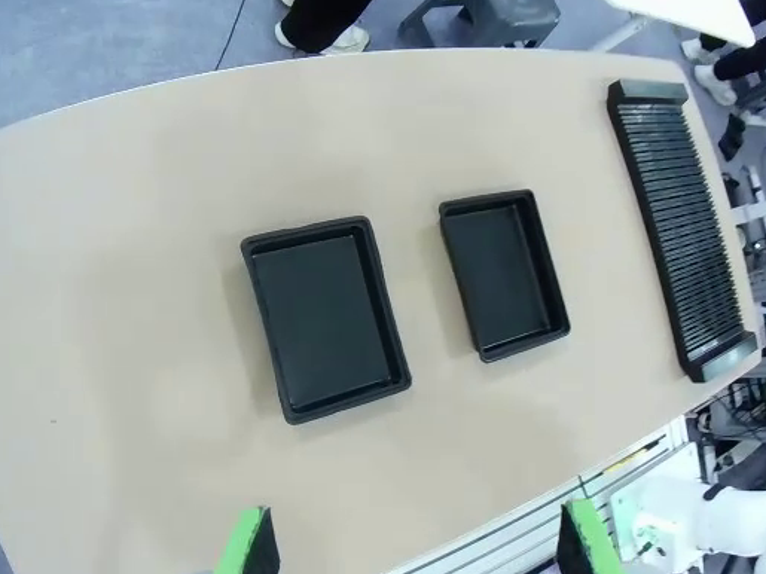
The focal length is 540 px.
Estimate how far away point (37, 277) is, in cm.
43.8
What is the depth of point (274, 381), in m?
0.536
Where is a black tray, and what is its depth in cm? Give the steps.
Pixel: (319, 283)
Endpoints: (304, 228), (350, 407)
Span in the image = sqrt((350 - 304)**2 + (407 - 228)**2) = 185 px
Physical span ~ 18.8 cm
Depth = focal length * physical span / span in the image = 540 * 18.8 / 185 = 54.9 cm
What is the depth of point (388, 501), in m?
0.581
